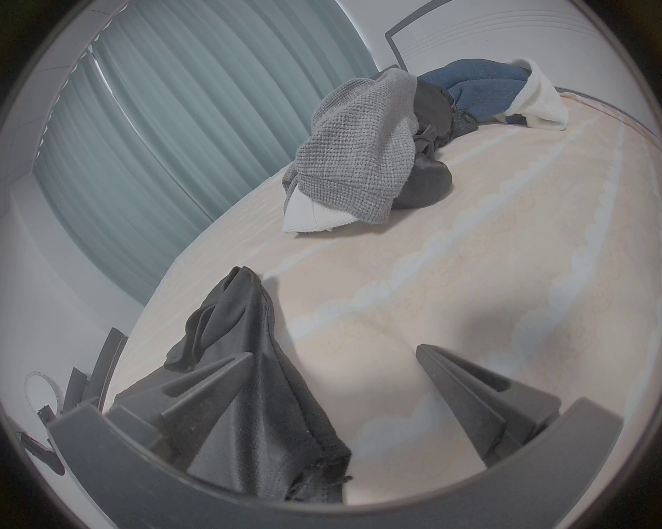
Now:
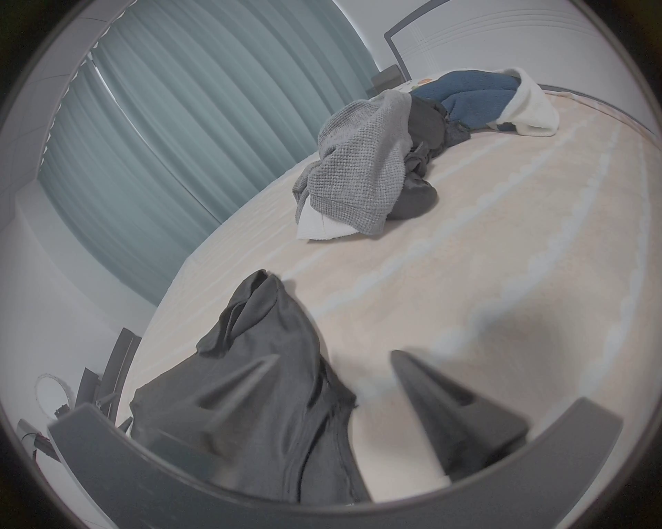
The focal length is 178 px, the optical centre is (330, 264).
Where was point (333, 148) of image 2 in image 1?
[328, 118]
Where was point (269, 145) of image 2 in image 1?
[265, 143]
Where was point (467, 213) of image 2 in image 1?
[490, 200]
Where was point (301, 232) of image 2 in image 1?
[287, 224]
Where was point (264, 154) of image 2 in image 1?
[260, 152]
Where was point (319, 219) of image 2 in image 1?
[309, 206]
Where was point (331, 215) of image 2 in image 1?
[324, 200]
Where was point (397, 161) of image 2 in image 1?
[406, 135]
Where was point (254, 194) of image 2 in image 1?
[248, 192]
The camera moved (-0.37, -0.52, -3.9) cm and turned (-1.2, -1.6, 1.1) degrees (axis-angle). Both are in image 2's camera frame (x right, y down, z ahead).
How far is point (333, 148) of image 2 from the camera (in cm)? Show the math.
Match in image 1: (328, 118)
Lens distortion: too large to triangulate
Depth by eye ≈ 16.8 cm
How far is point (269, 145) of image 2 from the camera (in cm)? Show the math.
Match in image 1: (265, 143)
Lens distortion: too large to triangulate
Depth by eye ≈ 109.0 cm
